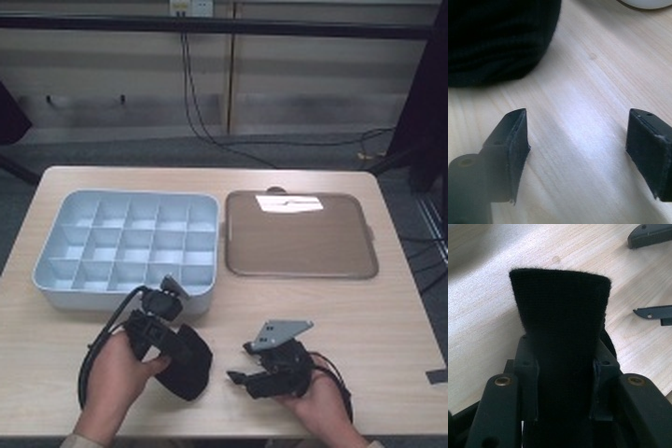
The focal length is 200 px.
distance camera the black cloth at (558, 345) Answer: 8.3 centimetres
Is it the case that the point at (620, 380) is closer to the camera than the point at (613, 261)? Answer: yes
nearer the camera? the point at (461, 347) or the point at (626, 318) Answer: the point at (461, 347)
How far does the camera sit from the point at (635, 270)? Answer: 17.8 centimetres
